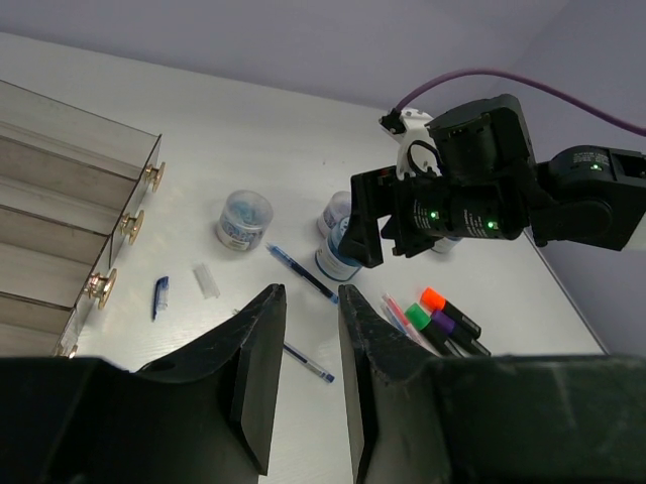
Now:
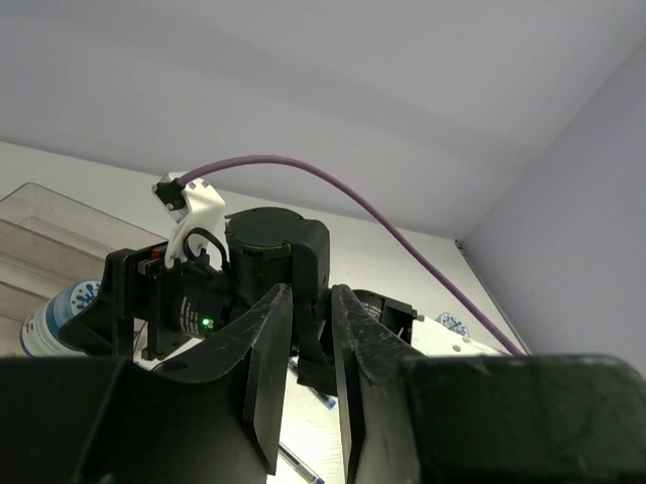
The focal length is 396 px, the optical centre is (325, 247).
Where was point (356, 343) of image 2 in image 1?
on the gripper
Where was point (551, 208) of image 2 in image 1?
[566, 79]
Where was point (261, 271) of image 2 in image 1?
moved
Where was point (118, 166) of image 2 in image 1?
[56, 42]
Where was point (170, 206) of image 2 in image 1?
moved
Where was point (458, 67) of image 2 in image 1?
out of view
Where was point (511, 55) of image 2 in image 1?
out of view
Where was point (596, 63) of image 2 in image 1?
out of view
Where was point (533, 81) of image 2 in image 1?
out of view
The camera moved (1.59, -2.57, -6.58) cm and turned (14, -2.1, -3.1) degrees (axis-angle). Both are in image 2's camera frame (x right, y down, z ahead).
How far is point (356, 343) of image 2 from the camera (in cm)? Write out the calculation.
Same point in image 1: it moves with the camera, so can't triangulate
Depth ≈ 8.7 cm
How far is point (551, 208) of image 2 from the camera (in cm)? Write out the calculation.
Same point in image 1: (566, 79)
Lens distortion: small
Corrected for the turn = (566, 79) rotated by (-14, 2.1, 3.1) degrees = (576, 195)
Parallax in x = 576 − 551 = 25 px
Pixels from centre = 576 − 325 = 251 px
Depth = (focal length × move right − pixels from centre × move ahead) ÷ parallax = (396 × 1.59 − 251 × (-6.58)) ÷ 25 = (629.64 − (-1651.58)) ÷ 25 = 2281.22 ÷ 25 = 91.2 cm
